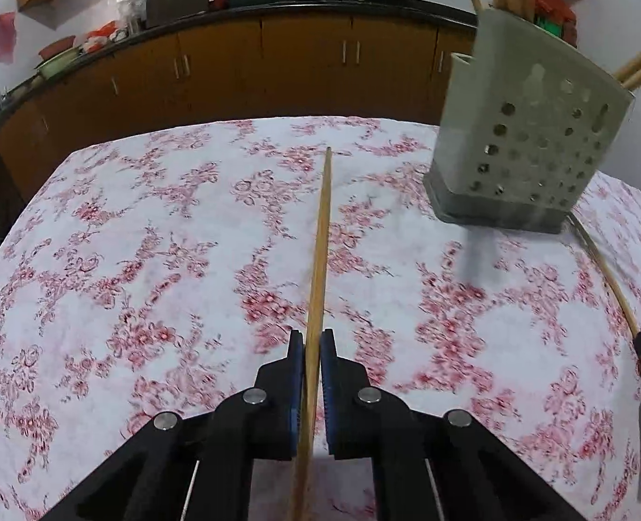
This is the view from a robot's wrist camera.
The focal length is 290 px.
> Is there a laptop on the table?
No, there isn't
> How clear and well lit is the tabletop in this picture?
The tabletop is evenly lit and fairly clear.
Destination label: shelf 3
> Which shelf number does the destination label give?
Shelf 3
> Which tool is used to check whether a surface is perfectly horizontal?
A spirit level
> How far is the holder at (524, 134) from where the picture was taken?
13 centimetres.
> Is the table at (124, 243) out past 7 centimetres from the camera? (yes/no)
Yes.
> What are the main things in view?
Chopsticks, a perforated holder, a floral-covered table, cabinets and a gripper
